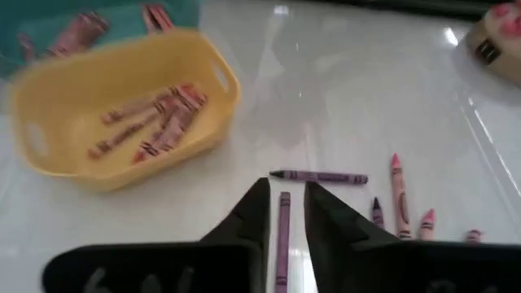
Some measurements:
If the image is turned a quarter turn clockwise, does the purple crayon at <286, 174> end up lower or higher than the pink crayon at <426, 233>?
higher

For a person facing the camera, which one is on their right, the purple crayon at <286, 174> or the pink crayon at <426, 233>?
the purple crayon

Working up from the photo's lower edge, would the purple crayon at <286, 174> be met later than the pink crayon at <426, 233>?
yes

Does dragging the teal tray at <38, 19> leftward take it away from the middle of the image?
yes

